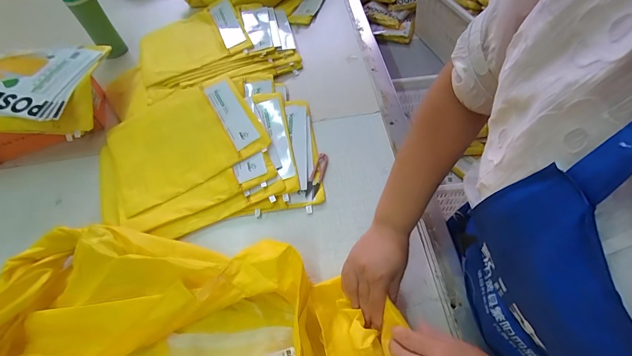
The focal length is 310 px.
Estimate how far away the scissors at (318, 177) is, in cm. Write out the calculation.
Opposite edges: (326, 154), (307, 200)
Actual span across the line of sight ≈ 9.5 cm
Span in pixels = sqrt((326 - 307)^2 + (200 - 154)^2) = 50 px
Distance from the camera = focal length * actual span / span in pixels = 310 * 9.5 / 50 = 58.9 cm
